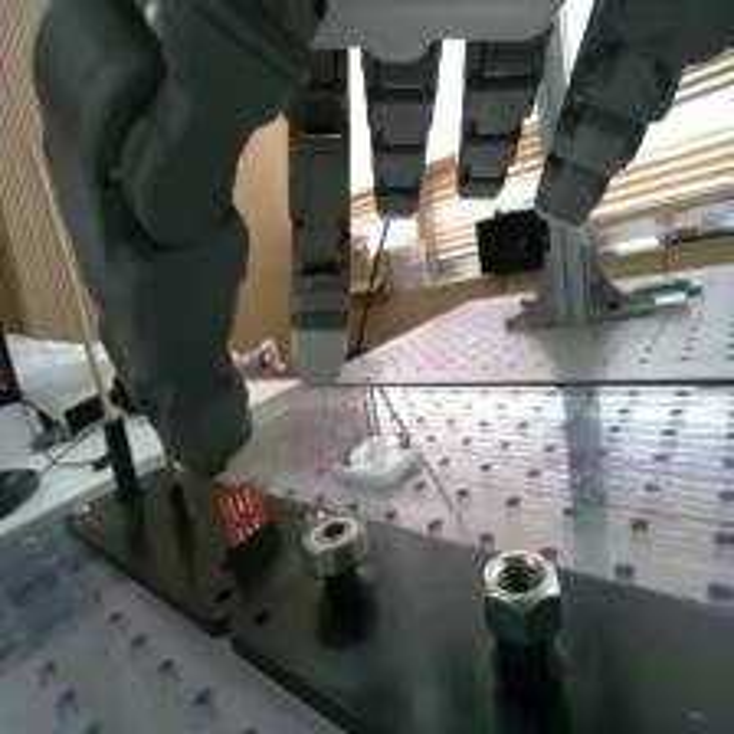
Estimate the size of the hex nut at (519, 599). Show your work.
Real span ≈ 1.7 cm
Opposite edges: (486, 599), (558, 599)
Span in the image = 558 − 486 = 72 px
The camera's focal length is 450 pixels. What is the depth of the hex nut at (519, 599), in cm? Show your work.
Distance = focal length × real span / span in the image = 450 × 1.7 / 72 = 10.6 cm
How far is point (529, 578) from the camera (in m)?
0.12
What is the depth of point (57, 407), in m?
0.91
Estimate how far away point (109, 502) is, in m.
0.29
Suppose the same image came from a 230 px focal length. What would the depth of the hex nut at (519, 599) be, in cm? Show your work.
Distance = focal length × real span / span in the image = 230 × 1.7 / 72 = 5.4 cm
